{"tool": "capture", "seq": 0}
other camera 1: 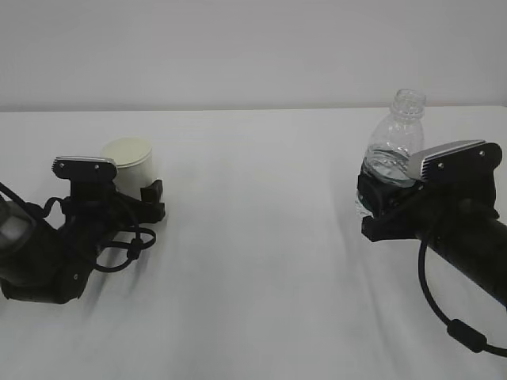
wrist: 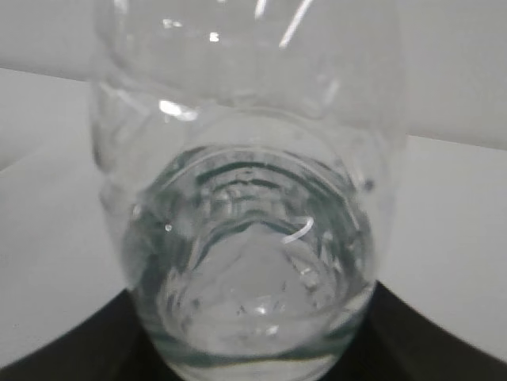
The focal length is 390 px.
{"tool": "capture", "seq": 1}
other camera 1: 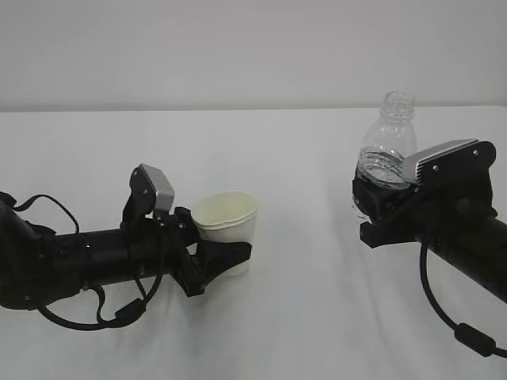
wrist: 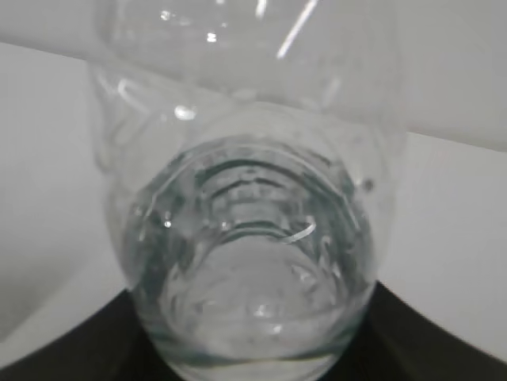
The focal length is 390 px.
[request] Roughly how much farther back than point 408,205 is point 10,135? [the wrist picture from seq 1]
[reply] 6.0 cm.
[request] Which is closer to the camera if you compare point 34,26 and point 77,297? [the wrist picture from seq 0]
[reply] Point 77,297.
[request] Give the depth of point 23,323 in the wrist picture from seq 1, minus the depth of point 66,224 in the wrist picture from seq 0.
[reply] -7.9 cm.
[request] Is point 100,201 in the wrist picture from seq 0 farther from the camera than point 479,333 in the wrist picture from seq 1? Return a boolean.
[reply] True
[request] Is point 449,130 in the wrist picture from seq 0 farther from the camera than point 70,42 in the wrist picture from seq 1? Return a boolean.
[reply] False
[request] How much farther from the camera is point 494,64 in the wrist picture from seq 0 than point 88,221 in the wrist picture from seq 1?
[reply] 8.9 cm.
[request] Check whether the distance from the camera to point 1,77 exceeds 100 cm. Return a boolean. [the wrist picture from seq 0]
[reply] False
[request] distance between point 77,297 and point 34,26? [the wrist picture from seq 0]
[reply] 43.1 cm.
